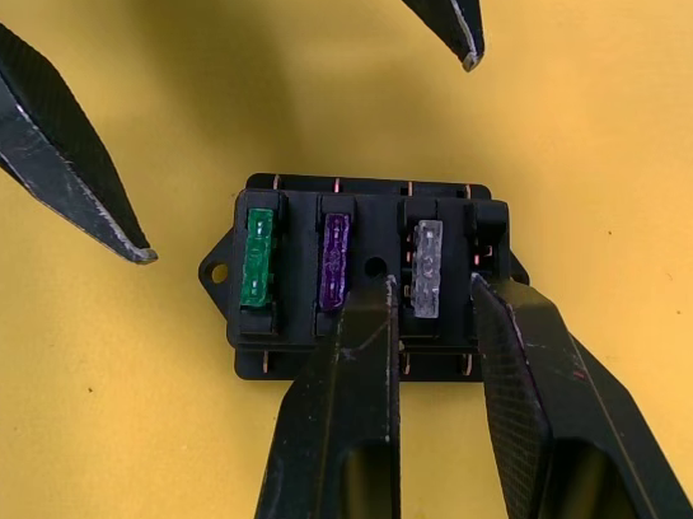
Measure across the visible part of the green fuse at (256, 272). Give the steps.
Real span ≈ 2.2 cm
Edge pixels: (255, 308), (258, 209)
Span in the image = √((258 − 255)² + (308 − 209)²) = 99 px
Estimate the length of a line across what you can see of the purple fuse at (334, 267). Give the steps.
Real span ≈ 2.2 cm
Edge pixels: (331, 311), (338, 213)
Span in the image = √((338 − 331)² + (311 − 213)²) = 98 px
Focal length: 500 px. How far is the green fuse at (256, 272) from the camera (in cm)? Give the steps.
Distance from the camera = focal length × real span / span in the image = 500 × 2.2 / 99 = 11.1 cm
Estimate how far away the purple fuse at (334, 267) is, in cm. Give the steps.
Distance from the camera = focal length × real span / span in the image = 500 × 2.2 / 98 = 11.2 cm
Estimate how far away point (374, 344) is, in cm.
7.2
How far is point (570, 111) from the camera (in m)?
0.148
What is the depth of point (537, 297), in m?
0.083
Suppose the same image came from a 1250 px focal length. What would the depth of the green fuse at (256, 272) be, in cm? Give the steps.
Distance from the camera = focal length × real span / span in the image = 1250 × 2.2 / 99 = 27.8 cm
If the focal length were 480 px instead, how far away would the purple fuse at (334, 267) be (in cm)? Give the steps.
Distance from the camera = focal length × real span / span in the image = 480 × 2.2 / 98 = 10.8 cm
